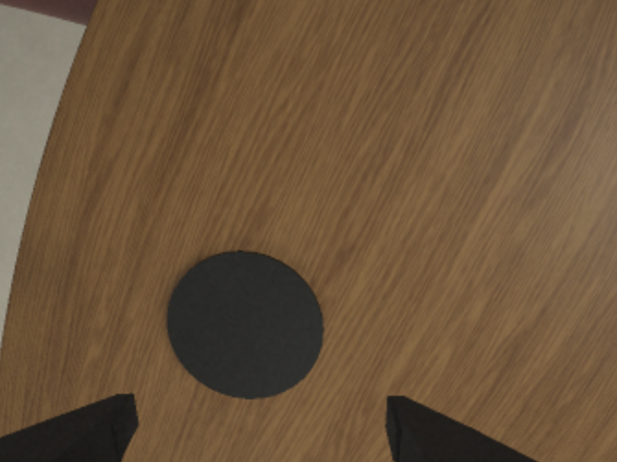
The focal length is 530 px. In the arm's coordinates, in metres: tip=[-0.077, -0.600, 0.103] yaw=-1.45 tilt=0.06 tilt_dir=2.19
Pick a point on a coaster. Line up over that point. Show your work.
Coaster: at (245, 324)
Going straight down, the gripper lands at: (298, 263)
Gap right in the picture ≈ -0.033 m
Gap up in the picture ≈ -0.038 m
Picture right, in the arm's axes = (cos(yaw), sin(yaw)) = (cos(-1.45), sin(-1.45)) = (0.121, -0.993)
Picture up, in the arm's axes = (-sin(yaw), cos(yaw)) = (0.993, 0.121)
Move = gap right · picture right + gap up · picture up = -0.033 · (0.121, -0.993) + (-0.038) · (0.993, 0.121) = (-0.042, 0.028) m
Target = tip + move = (-0.077, -0.600) + (-0.042, 0.028) = (-0.119, -0.572) m
Length of the move = √((-0.042)² + 0.028²) = 0.050 m
Lined up to begin with (within 0.02 m)? 0.050 ≥ 0.02, so no
